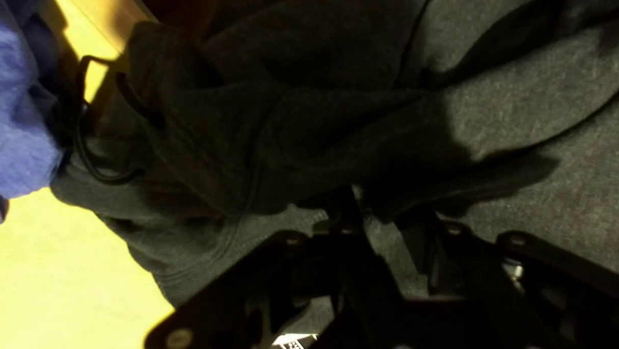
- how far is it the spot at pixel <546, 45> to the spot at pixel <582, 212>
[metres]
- 0.068 metres
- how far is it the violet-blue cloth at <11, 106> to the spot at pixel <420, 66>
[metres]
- 0.192 metres
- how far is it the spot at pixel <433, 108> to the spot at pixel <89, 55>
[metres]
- 0.251 metres
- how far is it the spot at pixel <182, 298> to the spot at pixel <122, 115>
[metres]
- 0.107 metres
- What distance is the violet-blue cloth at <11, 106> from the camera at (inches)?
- 7.2 inches
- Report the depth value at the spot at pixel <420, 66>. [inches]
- 5.4 inches
